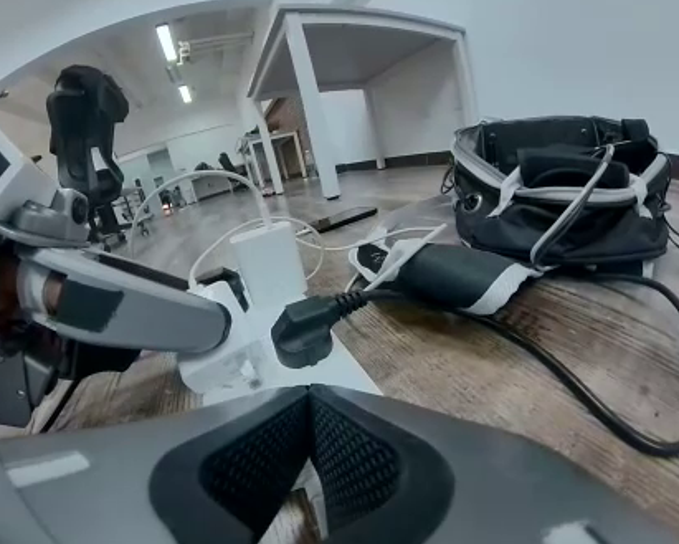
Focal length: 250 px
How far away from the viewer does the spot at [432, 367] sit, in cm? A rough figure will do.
Roughly 15 centimetres from the viewpoint.
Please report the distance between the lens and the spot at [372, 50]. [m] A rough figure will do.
Its depth is about 1.06 metres.
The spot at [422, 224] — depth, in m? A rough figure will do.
Its depth is about 0.45 metres.
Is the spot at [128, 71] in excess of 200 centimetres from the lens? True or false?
true
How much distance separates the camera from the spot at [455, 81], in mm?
That's 1154 millimetres.
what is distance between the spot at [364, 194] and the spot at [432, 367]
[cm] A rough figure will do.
I get 82 centimetres.
